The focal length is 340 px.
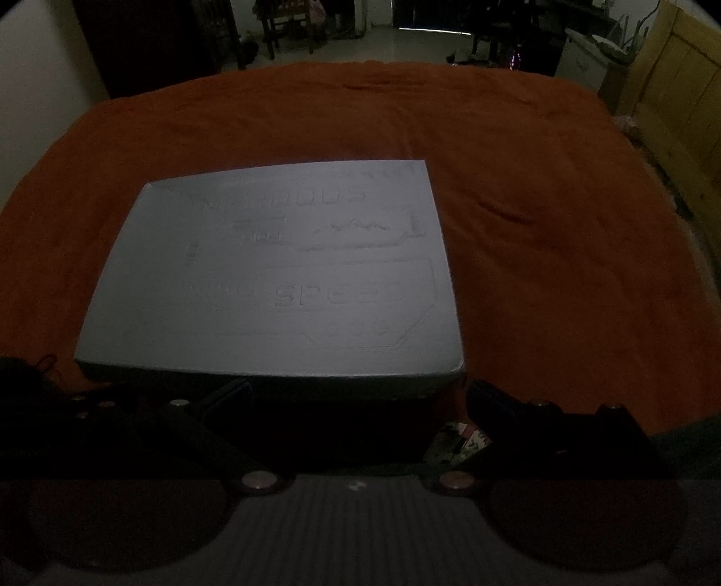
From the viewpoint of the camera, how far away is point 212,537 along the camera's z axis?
0.039 m

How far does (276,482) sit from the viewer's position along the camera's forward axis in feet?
0.181

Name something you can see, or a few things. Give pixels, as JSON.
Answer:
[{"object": "wooden panel", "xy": [676, 89]}, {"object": "rust-orange cloth", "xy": [517, 180]}, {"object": "pale wall", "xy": [36, 82]}]

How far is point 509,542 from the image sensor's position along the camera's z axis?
3.9 cm

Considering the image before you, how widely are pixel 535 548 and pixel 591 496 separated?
0.019 m

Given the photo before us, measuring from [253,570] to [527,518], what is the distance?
4.4cm

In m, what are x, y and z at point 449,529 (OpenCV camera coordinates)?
(0.013, 0.036, 0.044)

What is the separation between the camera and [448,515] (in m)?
0.048

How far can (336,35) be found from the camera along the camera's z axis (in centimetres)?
221.7

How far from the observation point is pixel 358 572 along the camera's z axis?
36 mm

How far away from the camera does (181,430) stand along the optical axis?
0.072 meters

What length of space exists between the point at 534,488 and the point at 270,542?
0.047 metres

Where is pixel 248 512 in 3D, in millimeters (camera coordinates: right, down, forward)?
(-20, 35, 47)

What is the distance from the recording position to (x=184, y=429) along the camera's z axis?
73 mm
